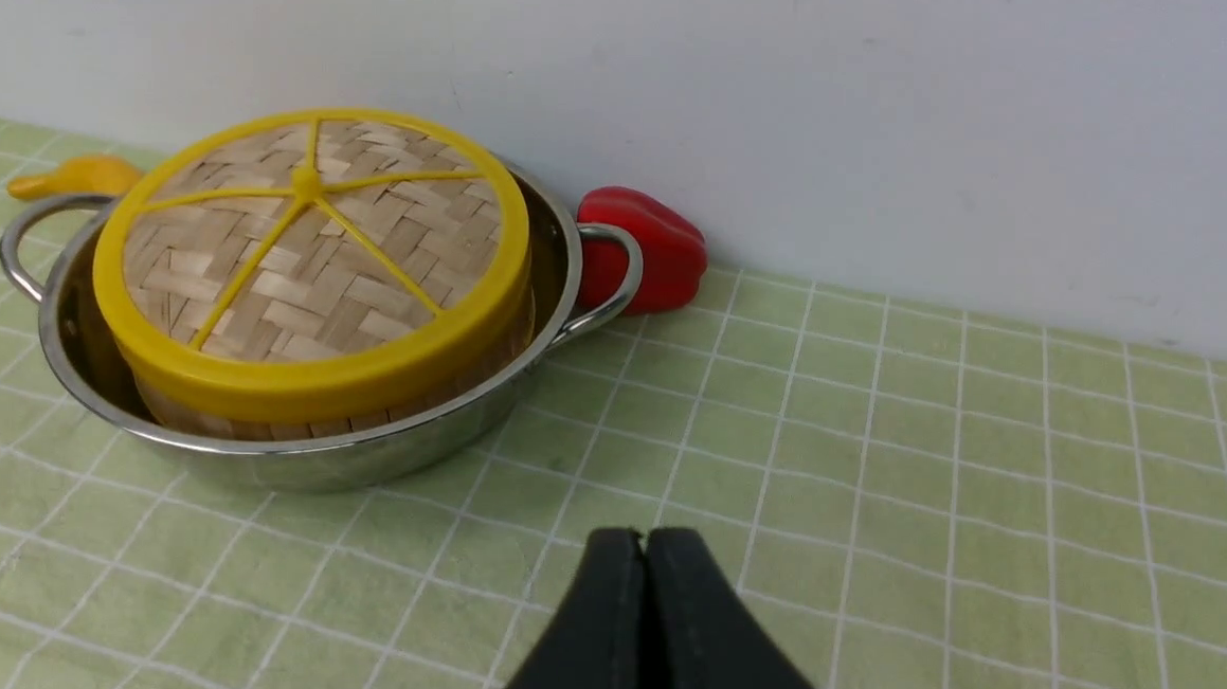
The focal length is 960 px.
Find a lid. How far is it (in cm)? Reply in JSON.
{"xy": [311, 264], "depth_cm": 47.3}
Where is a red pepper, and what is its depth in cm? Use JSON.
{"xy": [617, 205], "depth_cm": 56.8}
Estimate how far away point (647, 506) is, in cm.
49.4
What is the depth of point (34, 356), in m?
0.561
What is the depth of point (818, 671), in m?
0.429
